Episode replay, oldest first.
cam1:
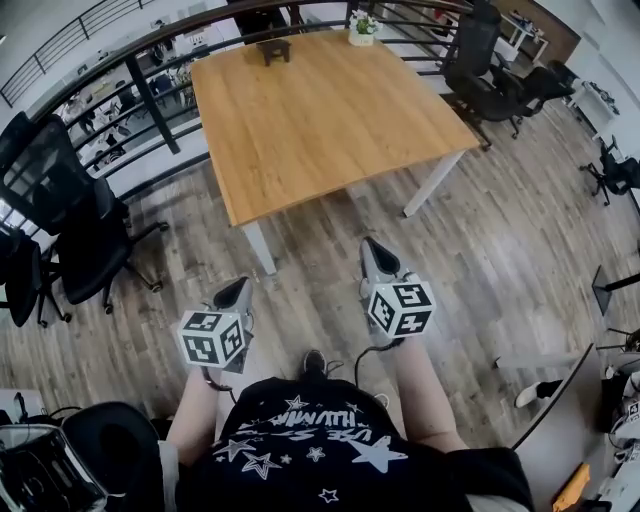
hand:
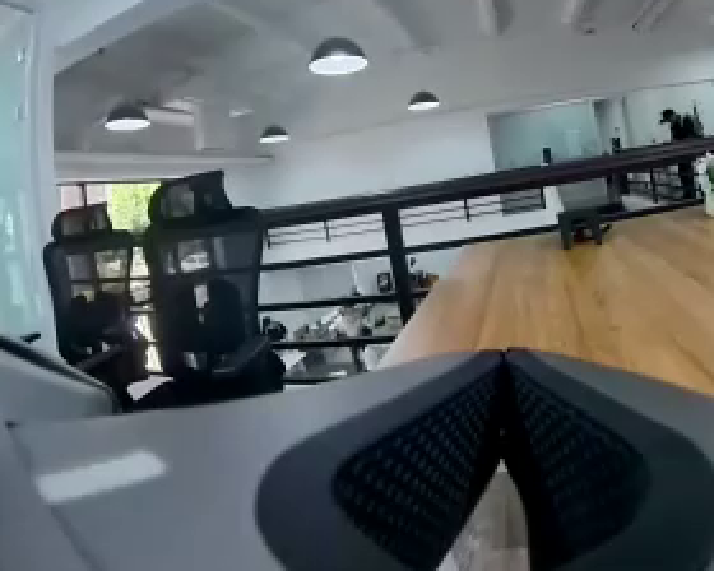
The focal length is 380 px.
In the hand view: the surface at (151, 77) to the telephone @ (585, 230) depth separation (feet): 14.6
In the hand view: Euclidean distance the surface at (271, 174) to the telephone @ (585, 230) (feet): 24.8
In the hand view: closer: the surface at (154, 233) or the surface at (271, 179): surface at (154, 233)
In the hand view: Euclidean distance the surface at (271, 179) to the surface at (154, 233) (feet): 22.0
